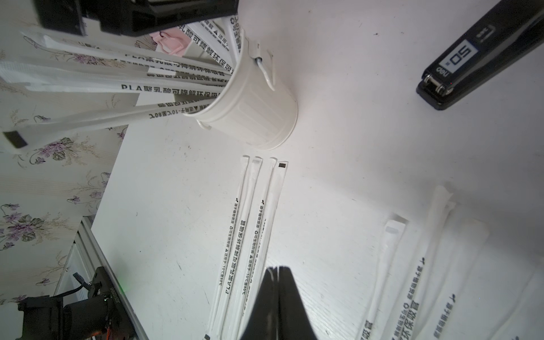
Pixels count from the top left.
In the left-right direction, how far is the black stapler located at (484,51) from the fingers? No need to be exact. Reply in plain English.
Maybe 151 mm to the right.

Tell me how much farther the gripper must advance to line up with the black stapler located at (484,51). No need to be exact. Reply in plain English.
Estimated 97 mm.

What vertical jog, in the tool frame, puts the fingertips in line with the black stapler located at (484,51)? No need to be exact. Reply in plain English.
Just 97 mm up.

